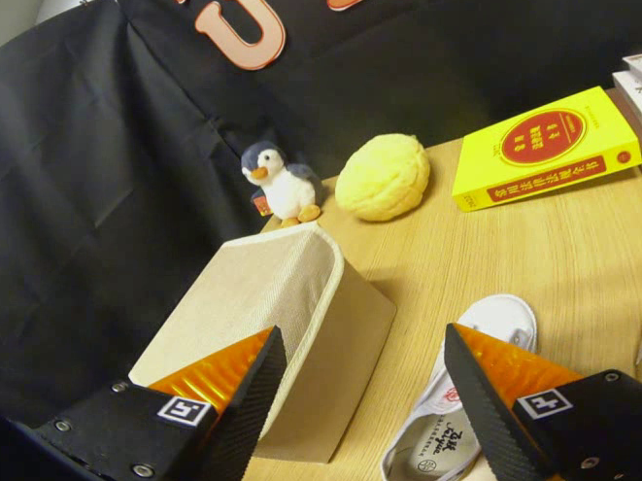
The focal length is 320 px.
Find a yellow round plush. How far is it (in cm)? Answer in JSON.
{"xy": [383, 181], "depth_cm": 48.0}
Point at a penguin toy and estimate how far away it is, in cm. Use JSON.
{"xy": [292, 186], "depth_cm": 68.0}
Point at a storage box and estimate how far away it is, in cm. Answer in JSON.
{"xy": [279, 280], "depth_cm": 25.2}
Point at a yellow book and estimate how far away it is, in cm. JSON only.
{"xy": [568, 142], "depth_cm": 34.5}
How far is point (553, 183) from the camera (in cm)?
35.4
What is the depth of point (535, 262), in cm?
31.3
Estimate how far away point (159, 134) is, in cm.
100.2
